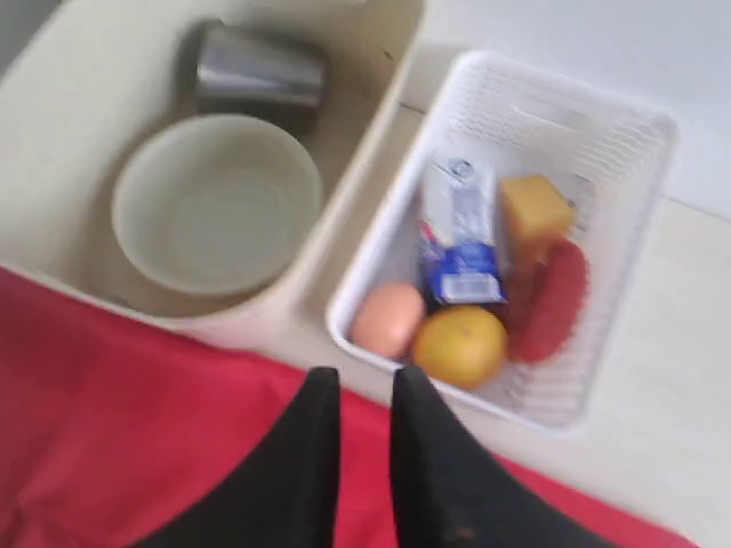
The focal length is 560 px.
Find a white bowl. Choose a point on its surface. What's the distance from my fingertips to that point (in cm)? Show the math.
Where the fingertips would meet: pixel (370, 409), depth ≈ 12.0 cm
White bowl: pixel (218, 206), depth ≈ 40.4 cm
Ahead = object depth − fingertip depth = 40.4 − 12.0 = 28.4 cm
Right of the fingertips ≈ -10.5 cm
Down from the fingertips ≈ -6.6 cm
Total distance = √(ahead² + right² + down²) = √(28.4² + (-10.5)² + (-6.6)²) = 31.0 cm
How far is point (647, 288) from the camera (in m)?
0.399
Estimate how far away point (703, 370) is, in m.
0.384
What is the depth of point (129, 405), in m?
0.354
